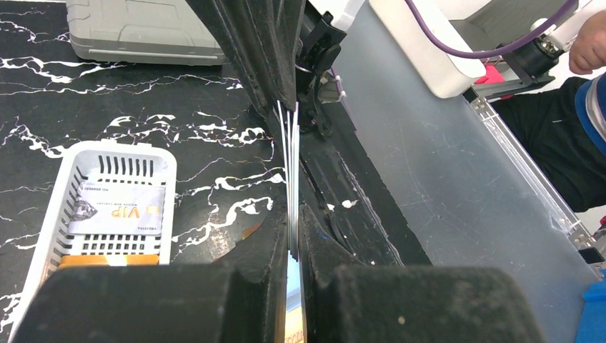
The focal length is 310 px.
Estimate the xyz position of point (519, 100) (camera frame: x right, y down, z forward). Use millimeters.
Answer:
(726, -243, 999)

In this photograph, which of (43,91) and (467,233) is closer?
(43,91)

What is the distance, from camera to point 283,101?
145mm

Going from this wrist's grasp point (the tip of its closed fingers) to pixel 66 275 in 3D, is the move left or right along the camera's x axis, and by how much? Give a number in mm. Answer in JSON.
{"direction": "left", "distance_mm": 23}

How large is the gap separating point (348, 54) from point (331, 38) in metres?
0.248

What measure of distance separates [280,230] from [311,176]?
0.362 metres

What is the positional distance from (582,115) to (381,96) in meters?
0.676

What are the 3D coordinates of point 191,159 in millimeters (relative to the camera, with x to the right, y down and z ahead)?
(-138, -19, 401)

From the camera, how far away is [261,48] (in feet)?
0.444

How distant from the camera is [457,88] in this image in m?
0.669

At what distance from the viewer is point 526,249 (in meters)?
0.569

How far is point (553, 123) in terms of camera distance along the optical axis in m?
0.911

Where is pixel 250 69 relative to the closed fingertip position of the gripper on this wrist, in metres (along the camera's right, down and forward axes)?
(-0.019, -0.065, -0.009)

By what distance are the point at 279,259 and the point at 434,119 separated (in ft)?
2.146

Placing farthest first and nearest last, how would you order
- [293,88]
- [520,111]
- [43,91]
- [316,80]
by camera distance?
[520,111] → [316,80] → [43,91] → [293,88]

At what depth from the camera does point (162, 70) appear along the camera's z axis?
0.450 meters

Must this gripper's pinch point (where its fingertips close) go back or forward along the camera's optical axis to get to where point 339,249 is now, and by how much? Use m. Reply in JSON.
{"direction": "back", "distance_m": 0.058}

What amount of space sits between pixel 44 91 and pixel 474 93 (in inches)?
32.24

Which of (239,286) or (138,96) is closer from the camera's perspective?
(239,286)

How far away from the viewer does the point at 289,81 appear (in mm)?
146

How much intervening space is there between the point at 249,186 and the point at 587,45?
2.825 ft

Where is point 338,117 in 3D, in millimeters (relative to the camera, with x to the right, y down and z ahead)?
(72, -100, 541)

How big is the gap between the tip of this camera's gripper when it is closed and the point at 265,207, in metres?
0.264

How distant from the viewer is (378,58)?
679mm

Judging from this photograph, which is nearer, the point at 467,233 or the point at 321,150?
the point at 321,150

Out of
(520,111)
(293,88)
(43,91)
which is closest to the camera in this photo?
(293,88)

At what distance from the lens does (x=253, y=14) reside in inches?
5.00
